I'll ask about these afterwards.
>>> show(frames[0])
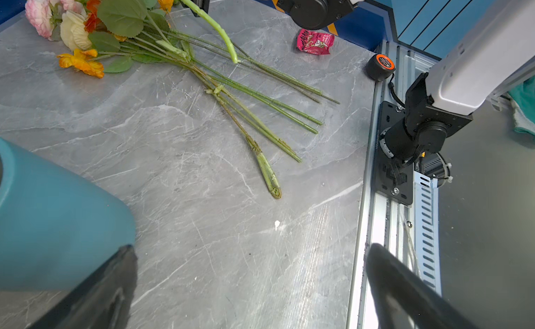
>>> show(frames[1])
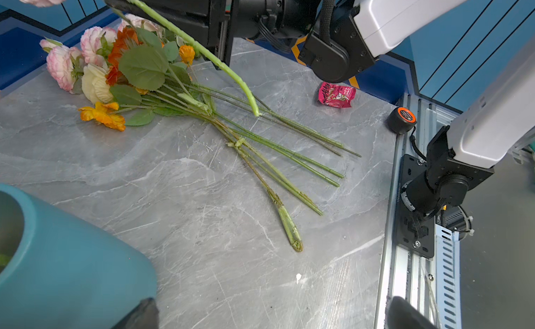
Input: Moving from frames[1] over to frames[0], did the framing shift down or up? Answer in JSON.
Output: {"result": "down"}
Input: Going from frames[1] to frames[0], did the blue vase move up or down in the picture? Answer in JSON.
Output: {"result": "up"}
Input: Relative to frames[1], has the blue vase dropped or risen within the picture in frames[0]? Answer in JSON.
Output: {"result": "risen"}
